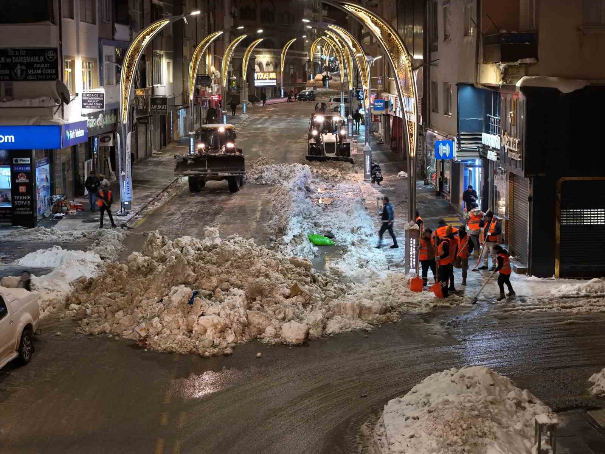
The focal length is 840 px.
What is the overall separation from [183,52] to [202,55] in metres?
9.91

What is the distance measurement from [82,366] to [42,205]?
1631 centimetres

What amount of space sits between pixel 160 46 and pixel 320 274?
36.2 meters

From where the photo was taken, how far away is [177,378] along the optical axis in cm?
1373

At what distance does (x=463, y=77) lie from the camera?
93.9ft

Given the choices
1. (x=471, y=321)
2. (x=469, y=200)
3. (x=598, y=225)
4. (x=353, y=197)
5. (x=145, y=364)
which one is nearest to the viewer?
(x=145, y=364)

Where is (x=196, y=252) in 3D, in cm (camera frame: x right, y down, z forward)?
(-250, 59, 1978)

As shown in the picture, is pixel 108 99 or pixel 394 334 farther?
pixel 108 99

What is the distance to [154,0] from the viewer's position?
167 feet

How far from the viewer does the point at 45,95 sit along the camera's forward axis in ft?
95.1

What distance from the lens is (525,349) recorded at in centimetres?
1516

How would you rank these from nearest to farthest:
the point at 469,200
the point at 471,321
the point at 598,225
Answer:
the point at 471,321, the point at 598,225, the point at 469,200

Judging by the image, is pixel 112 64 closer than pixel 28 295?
No

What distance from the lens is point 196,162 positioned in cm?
3538

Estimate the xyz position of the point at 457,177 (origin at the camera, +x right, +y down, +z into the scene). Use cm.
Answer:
(578, -184, 3114)

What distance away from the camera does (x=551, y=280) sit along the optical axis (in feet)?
67.2

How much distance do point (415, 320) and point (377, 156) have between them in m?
33.5

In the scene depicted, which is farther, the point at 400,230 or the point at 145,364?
the point at 400,230

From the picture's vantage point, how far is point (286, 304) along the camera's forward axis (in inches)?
664

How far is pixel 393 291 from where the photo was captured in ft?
61.9

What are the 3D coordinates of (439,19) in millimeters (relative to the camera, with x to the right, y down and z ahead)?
(5600, -8450, 34062)

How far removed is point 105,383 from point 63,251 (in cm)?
980

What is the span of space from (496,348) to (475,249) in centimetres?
778
